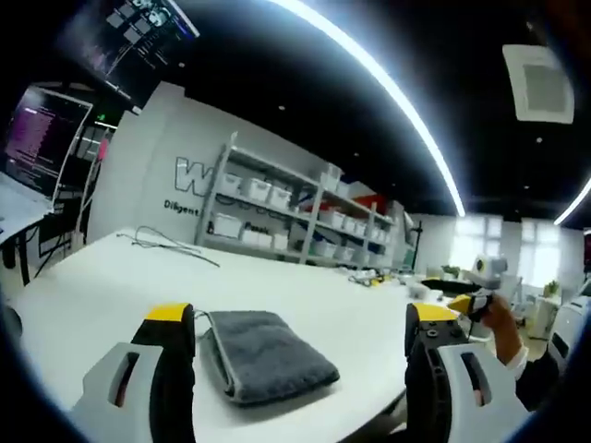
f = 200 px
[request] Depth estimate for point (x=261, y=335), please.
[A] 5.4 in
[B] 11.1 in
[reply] B
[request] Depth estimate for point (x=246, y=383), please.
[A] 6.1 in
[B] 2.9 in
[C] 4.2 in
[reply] A
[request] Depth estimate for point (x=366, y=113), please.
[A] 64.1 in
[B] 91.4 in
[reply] B
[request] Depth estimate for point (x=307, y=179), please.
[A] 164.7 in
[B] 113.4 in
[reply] B
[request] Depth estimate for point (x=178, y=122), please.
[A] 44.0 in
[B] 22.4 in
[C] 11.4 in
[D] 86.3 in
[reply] D
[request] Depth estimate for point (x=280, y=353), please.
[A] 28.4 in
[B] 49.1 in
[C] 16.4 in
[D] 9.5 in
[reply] D
